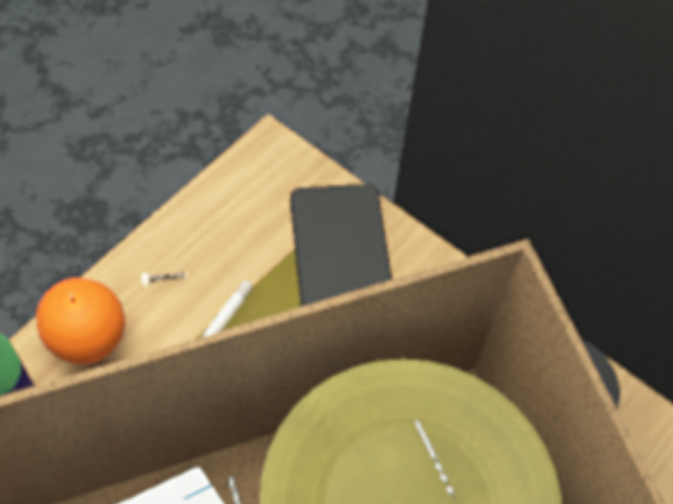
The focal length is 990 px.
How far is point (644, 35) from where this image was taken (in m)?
0.85

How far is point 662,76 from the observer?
0.87 metres

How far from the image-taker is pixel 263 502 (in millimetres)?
536

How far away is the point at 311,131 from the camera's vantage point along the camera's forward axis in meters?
1.82

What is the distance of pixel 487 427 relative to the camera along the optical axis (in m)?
0.58

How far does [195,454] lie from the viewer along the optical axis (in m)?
0.68

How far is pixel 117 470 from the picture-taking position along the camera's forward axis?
0.65 metres

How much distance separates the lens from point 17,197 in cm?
171.4

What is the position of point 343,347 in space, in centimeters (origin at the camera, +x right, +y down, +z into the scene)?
(0.4, 6.0, 61.5)

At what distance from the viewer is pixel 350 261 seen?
0.77m
